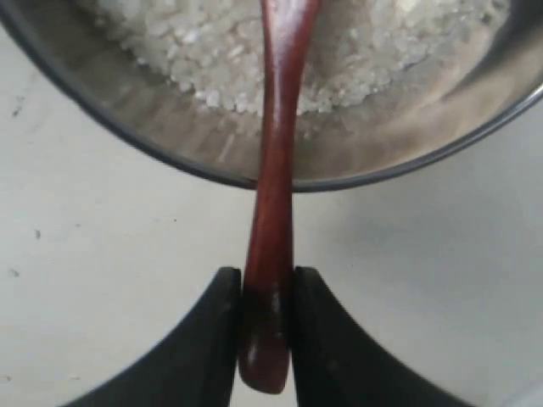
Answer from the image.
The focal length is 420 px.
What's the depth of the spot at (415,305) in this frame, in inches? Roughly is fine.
11 inches or so.
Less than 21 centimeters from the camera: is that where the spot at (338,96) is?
Yes
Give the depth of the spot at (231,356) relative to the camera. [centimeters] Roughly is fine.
Approximately 9 centimeters.
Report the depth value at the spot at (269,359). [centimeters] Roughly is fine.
I'd estimate 11 centimeters.
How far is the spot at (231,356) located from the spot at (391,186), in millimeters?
The distance is about 141 millimeters.
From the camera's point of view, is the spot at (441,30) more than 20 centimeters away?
No
